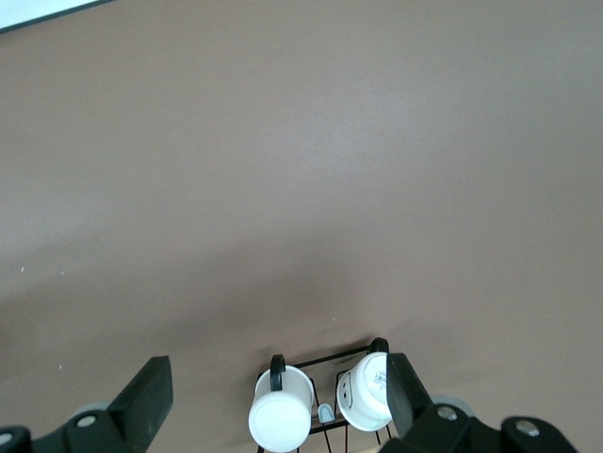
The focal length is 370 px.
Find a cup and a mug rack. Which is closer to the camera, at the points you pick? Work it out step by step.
Cup: at (281, 408), depth ≈ 49.8 cm
Mug rack: at (380, 344), depth ≈ 57.5 cm
Comparison: 49.8 < 57.5
Closer: cup
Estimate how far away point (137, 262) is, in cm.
62.0
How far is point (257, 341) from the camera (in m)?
0.64
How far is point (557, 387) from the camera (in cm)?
64.7
